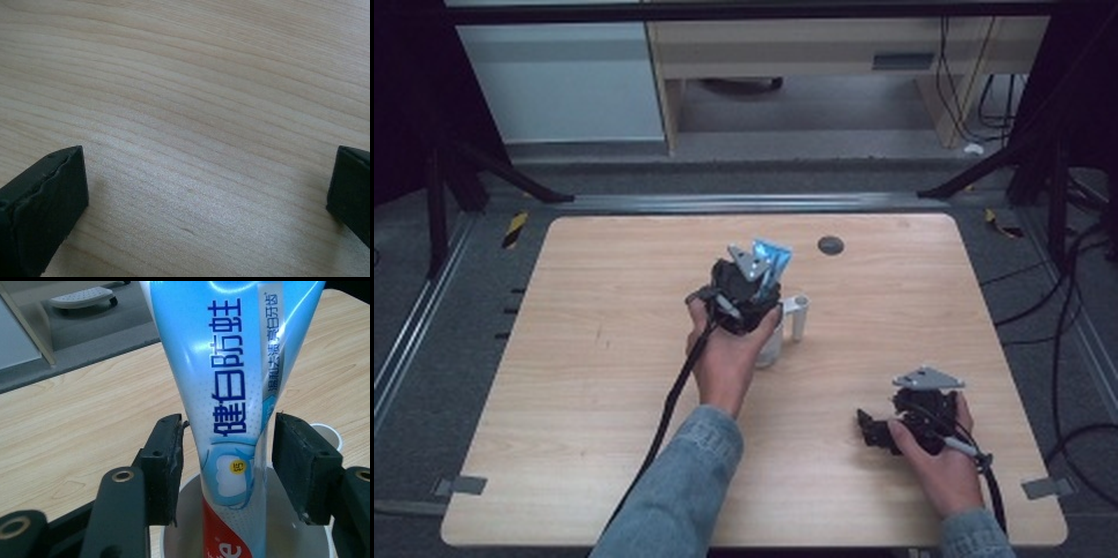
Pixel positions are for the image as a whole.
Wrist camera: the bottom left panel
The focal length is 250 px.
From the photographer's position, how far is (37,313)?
1.564 m

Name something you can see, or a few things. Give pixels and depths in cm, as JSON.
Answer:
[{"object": "white cup", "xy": [184, 511], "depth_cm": 11.7}]

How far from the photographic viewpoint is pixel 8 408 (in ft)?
1.092

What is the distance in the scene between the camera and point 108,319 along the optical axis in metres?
1.791

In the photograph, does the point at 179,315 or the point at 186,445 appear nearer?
the point at 179,315

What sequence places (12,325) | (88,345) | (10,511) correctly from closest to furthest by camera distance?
(10,511) < (12,325) < (88,345)

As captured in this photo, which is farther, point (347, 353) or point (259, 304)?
point (347, 353)

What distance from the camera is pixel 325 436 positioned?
0.137 metres

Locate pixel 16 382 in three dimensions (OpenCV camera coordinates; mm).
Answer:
(-901, -203, 1408)

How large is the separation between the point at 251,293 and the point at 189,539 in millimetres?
115

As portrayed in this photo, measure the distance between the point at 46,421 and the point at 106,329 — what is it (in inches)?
61.74

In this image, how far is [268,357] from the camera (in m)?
0.062

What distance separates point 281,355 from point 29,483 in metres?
0.277

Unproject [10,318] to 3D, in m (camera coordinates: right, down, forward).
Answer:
(-0.831, -0.483, 1.249)

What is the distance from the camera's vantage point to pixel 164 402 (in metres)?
0.306

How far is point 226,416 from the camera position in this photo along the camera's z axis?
65 mm

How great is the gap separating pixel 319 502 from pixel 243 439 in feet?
0.105

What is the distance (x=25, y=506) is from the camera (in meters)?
0.244
